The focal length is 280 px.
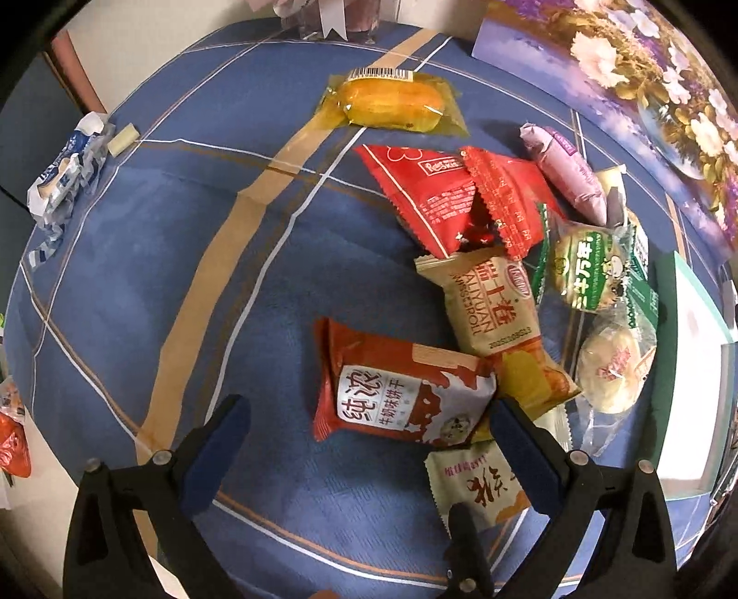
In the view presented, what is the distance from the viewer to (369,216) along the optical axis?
0.165 meters

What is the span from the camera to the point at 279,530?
0.397 feet

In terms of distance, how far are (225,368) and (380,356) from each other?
90 millimetres

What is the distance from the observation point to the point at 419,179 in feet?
0.382

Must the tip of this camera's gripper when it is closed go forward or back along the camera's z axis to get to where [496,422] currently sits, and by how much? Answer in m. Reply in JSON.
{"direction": "back", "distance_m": 0.035}

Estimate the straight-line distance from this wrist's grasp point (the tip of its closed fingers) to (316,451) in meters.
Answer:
0.044

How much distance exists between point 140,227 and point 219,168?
7.8 centimetres

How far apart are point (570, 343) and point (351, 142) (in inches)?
8.23

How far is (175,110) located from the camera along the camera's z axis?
0.643 ft

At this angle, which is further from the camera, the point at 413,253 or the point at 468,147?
the point at 413,253

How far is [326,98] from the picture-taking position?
167 mm

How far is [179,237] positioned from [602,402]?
278mm

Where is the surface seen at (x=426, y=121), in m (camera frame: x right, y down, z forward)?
(0.044, -0.143, 0.170)

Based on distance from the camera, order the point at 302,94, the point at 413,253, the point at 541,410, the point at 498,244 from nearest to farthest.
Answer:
the point at 541,410
the point at 498,244
the point at 413,253
the point at 302,94

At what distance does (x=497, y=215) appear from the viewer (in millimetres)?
119

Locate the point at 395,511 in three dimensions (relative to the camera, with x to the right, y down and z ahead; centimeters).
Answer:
(1.5, 10.7, 12.7)

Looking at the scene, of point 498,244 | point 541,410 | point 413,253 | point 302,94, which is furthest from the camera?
point 302,94

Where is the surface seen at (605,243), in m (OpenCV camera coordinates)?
(0.134, -0.041, 0.113)

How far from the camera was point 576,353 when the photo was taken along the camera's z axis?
5.94 inches

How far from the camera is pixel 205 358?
0.142 metres

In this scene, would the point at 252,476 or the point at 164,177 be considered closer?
the point at 252,476

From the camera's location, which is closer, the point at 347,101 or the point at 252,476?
the point at 252,476

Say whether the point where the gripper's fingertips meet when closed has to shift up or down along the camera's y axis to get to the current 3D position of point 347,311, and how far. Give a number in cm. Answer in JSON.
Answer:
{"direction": "up", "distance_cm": 3.7}

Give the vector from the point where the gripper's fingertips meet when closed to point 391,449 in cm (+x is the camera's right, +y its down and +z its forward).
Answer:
(1.3, 3.5, 0.5)

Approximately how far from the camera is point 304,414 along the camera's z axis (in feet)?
0.453

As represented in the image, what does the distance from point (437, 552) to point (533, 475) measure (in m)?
0.106
